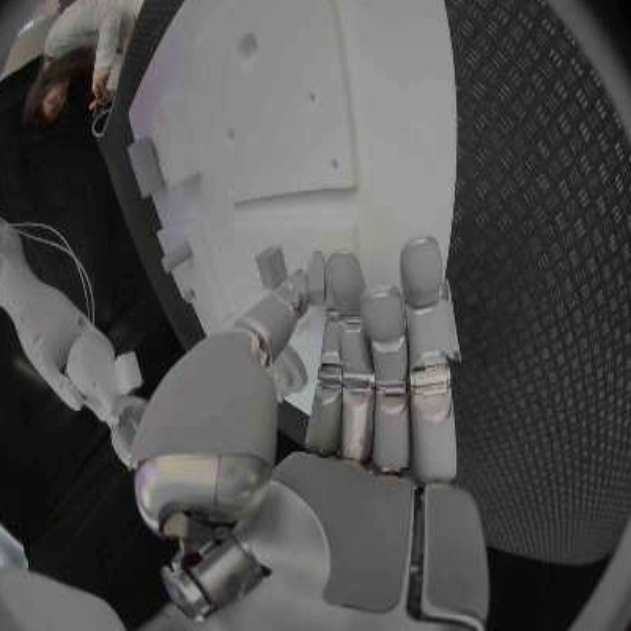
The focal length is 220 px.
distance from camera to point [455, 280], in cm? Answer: approximately 10.4 cm
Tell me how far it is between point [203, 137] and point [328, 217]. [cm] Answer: approximately 12.4 cm
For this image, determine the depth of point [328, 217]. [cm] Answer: approximately 12.6 cm
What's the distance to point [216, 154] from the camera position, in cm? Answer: approximately 14.3 cm
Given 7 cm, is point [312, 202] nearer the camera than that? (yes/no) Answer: no
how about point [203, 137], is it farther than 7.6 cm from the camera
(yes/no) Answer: yes
